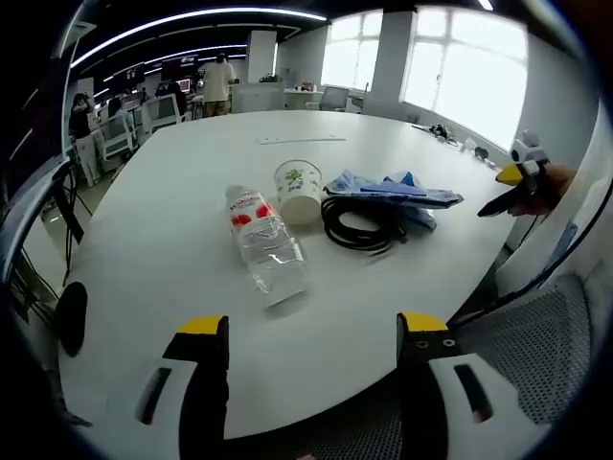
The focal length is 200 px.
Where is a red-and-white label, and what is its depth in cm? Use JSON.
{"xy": [250, 208], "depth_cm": 20.7}
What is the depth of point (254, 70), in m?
4.13
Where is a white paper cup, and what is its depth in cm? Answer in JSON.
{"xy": [297, 176], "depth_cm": 26.3}
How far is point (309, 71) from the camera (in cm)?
405.0
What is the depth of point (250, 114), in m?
0.90
